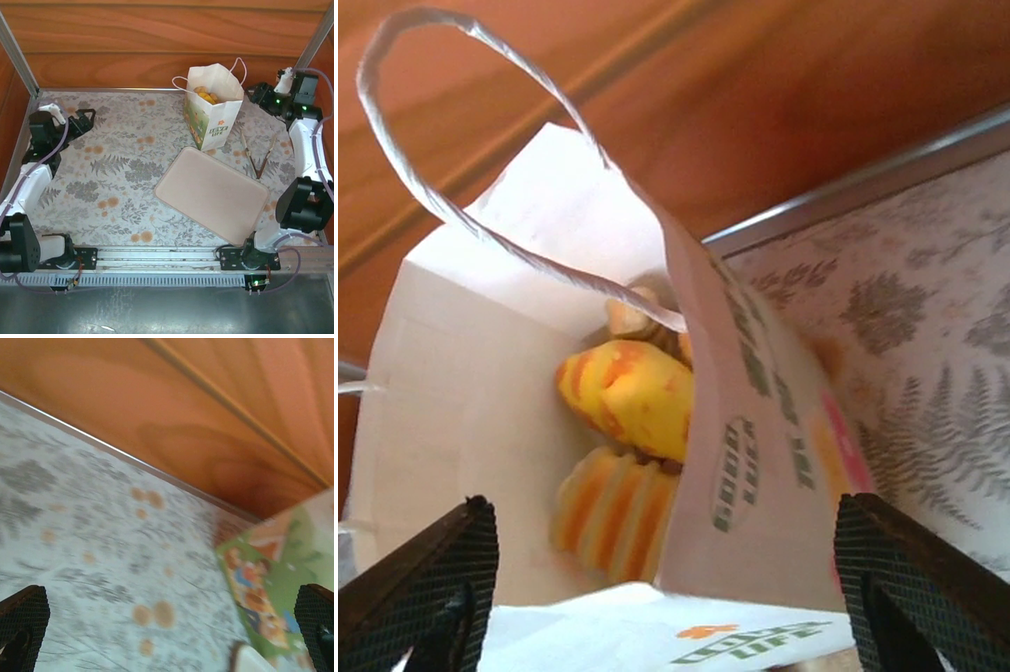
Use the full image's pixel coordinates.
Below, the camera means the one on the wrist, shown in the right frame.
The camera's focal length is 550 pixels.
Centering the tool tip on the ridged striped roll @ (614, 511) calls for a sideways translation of 2.4 cm left.
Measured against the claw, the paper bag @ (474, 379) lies left.
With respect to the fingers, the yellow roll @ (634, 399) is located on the left.
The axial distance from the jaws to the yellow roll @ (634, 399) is 16.3 cm.
